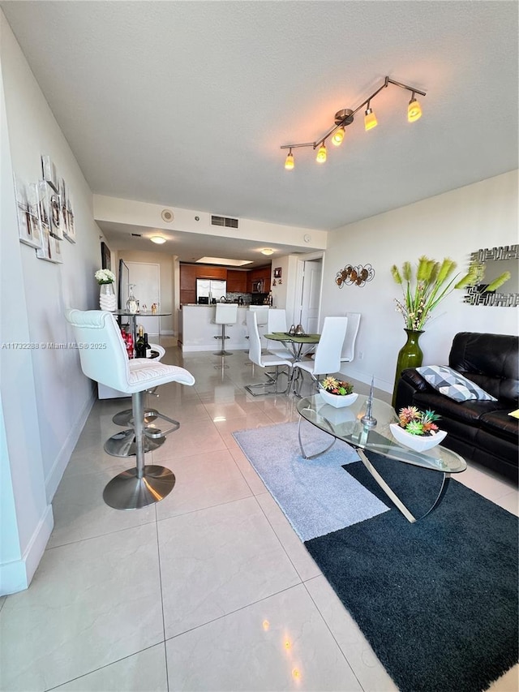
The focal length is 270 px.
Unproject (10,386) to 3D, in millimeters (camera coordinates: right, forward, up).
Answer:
(-1008, 1077, -164)

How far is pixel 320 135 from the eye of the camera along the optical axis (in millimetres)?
2186

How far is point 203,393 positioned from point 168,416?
0.76 meters

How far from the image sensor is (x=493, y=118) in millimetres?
1923

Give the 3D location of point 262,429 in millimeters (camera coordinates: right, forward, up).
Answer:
(28, 2635, -826)

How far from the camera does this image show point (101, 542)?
1.38 meters

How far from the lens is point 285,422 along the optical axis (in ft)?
9.25

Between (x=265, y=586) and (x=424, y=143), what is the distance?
10.8 feet

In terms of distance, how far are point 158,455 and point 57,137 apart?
8.67 feet

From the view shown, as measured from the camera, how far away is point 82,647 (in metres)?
0.97

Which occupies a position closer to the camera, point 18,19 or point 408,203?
point 18,19

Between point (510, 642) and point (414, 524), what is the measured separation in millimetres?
548

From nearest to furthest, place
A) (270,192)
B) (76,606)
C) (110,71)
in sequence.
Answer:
(76,606) < (110,71) < (270,192)

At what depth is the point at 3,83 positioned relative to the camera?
1.22 m

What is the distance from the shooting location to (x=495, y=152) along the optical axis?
234cm

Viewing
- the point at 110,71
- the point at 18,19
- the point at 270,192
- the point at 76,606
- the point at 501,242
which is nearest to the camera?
the point at 76,606

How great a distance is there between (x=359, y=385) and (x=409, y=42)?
3665mm

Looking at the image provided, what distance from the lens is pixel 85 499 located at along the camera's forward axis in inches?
65.4

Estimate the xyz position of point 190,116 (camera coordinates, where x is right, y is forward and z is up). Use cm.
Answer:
(-52, 201, 173)

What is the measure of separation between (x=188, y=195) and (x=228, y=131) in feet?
5.17

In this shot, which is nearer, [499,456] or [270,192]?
[499,456]

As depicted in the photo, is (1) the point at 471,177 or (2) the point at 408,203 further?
(2) the point at 408,203

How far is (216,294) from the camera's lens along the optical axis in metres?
8.30
